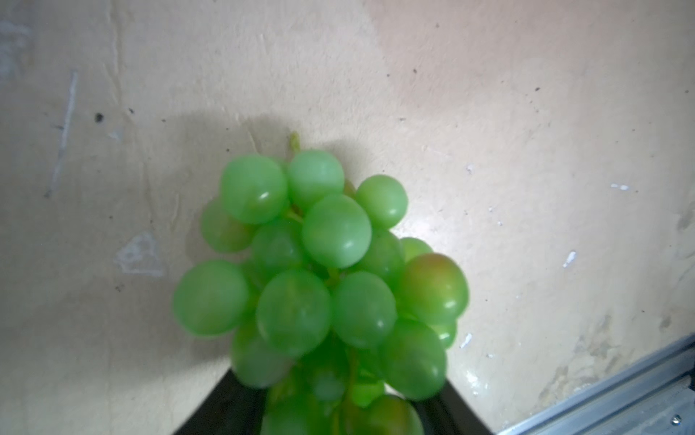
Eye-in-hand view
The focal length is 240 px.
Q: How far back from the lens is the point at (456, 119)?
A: Maybe 0.113 metres.
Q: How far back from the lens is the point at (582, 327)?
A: Maybe 0.169 metres.
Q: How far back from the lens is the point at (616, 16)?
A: Maybe 0.124 metres.
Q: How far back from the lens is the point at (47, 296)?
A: Maybe 0.088 metres.
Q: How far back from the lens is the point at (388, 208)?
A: Maybe 0.077 metres.
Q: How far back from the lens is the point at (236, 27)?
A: Maybe 0.085 metres.
